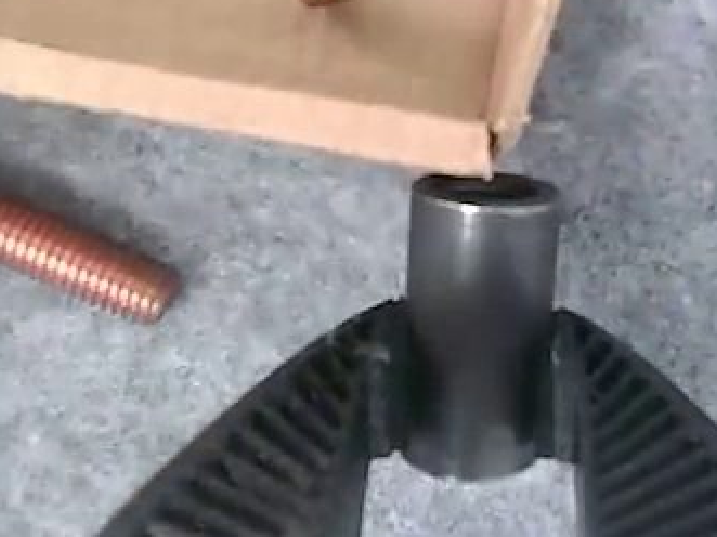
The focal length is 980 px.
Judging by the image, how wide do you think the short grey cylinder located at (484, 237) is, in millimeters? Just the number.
17
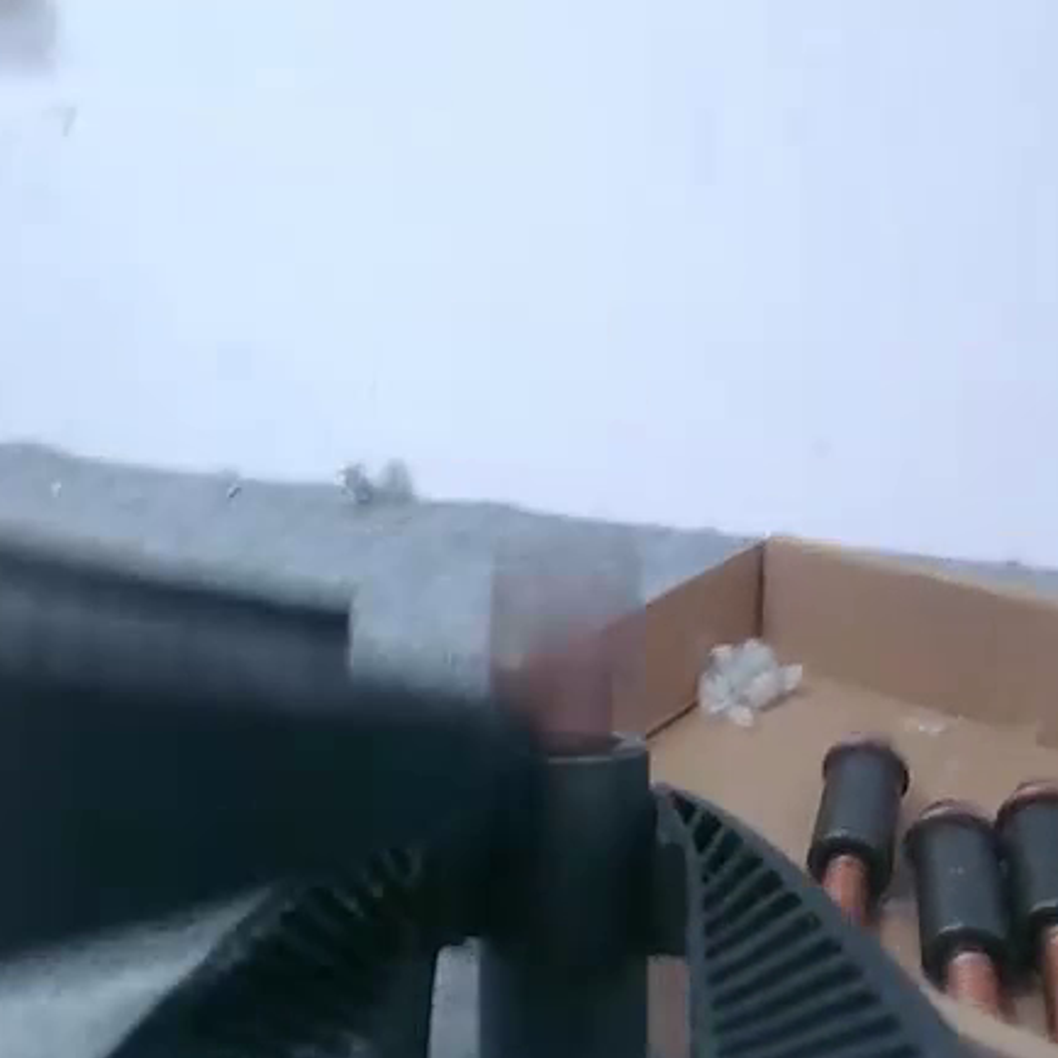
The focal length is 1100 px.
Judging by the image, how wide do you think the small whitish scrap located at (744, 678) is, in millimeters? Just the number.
21
